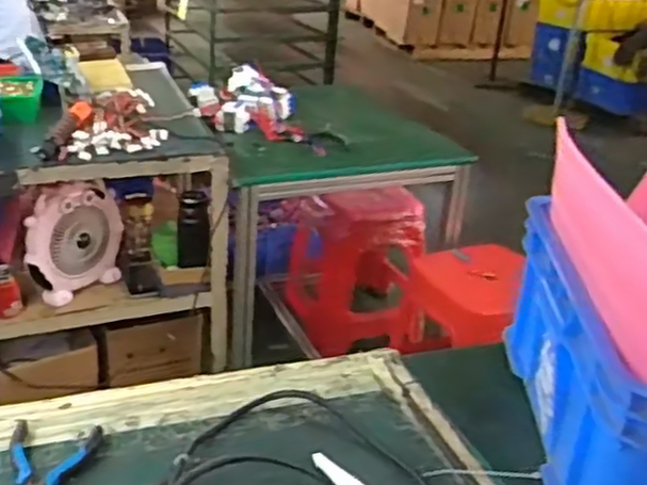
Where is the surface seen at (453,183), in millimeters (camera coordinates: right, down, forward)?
(347, -164, 2088)

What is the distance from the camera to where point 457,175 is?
2.07 m

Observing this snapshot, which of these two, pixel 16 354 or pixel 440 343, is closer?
pixel 16 354

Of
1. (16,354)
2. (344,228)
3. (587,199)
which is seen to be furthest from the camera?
(344,228)

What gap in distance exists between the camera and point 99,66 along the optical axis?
7.301ft

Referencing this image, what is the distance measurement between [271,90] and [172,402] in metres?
1.48

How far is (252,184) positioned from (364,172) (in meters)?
0.38

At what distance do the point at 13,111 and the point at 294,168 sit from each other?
732 millimetres

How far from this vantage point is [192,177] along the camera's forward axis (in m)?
2.53

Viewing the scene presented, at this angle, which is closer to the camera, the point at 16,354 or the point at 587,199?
the point at 587,199

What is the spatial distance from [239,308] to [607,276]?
131.7cm

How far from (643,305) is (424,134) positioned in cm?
172.7

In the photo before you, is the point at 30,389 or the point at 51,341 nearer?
the point at 30,389

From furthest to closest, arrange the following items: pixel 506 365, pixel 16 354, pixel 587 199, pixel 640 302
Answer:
pixel 16 354, pixel 506 365, pixel 587 199, pixel 640 302

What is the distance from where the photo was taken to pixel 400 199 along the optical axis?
2426 millimetres

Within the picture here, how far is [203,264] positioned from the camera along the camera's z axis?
1836 mm

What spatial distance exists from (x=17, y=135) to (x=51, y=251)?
11.80 inches

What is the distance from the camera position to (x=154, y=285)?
199.0 centimetres

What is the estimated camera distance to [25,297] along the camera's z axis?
1783mm

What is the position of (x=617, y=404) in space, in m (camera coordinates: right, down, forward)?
(0.241, 0.133, 0.669)

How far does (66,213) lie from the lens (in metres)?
1.77

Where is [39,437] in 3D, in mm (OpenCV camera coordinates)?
(-318, 219, 810)

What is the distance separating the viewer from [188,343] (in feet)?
6.96
